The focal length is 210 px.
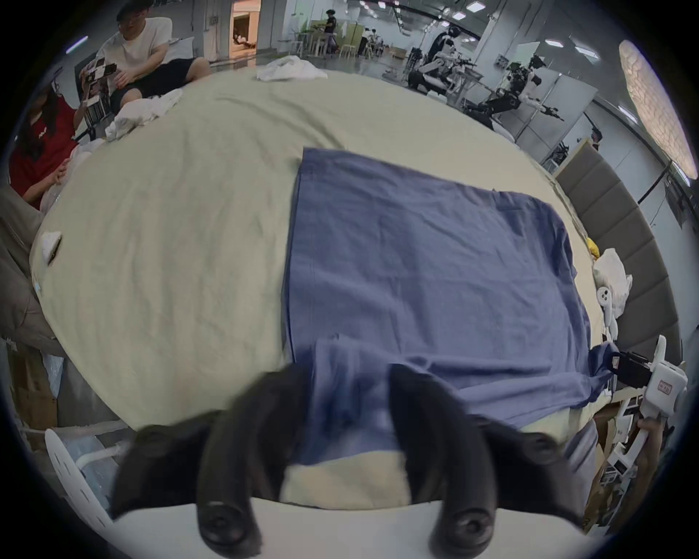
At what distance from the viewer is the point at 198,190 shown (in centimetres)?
18.9

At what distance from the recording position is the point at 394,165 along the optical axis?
267 millimetres

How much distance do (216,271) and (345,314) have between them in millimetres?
120

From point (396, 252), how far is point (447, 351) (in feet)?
0.349

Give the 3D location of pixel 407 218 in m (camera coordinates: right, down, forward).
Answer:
(0.066, -0.071, 0.224)

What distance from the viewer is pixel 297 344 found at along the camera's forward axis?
0.487ft

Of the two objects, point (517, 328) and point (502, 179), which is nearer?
point (517, 328)

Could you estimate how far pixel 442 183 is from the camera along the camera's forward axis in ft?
0.911

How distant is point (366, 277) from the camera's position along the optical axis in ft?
0.599

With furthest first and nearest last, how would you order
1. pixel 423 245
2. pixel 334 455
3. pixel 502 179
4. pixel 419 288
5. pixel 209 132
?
pixel 502 179, pixel 209 132, pixel 423 245, pixel 419 288, pixel 334 455

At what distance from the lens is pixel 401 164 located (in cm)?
27.3

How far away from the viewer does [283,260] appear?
0.175 metres

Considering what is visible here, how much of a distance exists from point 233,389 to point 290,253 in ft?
0.404

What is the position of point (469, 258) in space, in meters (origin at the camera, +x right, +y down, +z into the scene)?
(0.144, -0.027, 0.222)

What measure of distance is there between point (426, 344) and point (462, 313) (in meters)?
0.057

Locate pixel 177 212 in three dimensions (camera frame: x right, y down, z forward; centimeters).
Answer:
(-19.7, -7.7, 17.3)

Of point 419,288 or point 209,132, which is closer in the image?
point 419,288

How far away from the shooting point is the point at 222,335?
0.140m

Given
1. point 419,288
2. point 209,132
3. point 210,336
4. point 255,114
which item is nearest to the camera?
point 210,336

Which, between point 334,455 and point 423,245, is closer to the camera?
point 334,455

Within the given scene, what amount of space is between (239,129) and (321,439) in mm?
423

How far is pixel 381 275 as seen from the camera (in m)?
0.186

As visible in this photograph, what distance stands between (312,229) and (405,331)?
0.127 m
